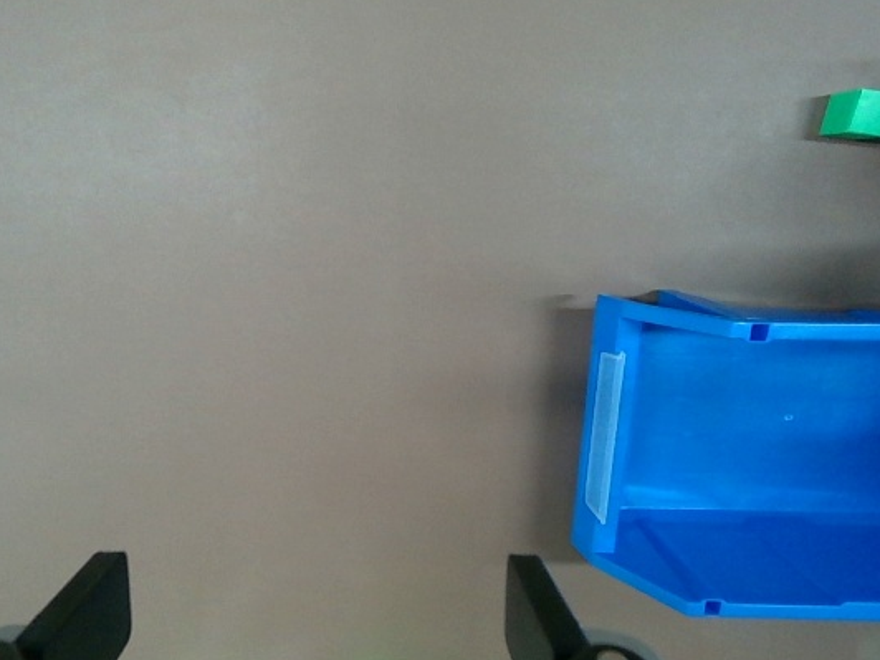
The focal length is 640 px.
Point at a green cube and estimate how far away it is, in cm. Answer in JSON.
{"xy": [854, 114], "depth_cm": 52.1}
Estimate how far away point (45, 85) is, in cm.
56.7
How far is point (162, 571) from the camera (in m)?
0.675
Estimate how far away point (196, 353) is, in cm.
62.0
